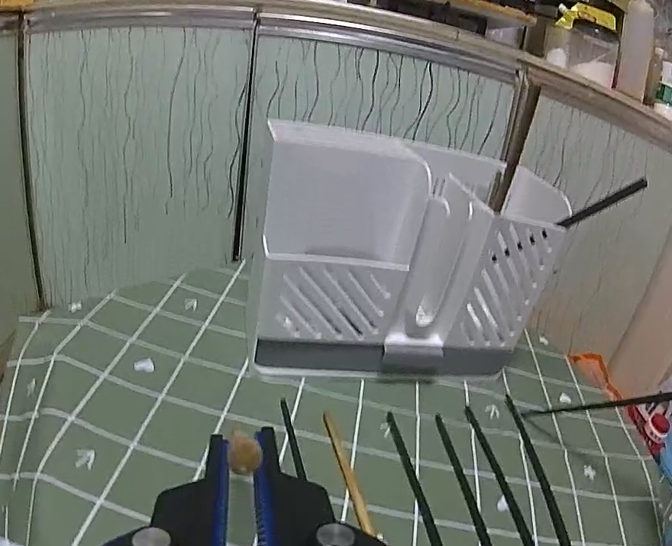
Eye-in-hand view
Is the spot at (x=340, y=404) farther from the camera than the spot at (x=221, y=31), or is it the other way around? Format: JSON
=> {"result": "spot at (x=221, y=31)"}
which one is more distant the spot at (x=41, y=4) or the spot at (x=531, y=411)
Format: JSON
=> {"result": "spot at (x=41, y=4)"}
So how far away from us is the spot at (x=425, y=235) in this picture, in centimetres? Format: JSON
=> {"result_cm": 32.9}
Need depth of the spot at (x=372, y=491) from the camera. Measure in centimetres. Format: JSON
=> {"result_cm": 28.4}
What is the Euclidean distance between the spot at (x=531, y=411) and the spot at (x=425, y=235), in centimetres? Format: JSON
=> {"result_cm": 20.2}
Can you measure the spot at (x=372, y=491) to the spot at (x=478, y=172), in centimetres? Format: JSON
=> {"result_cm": 27.3}
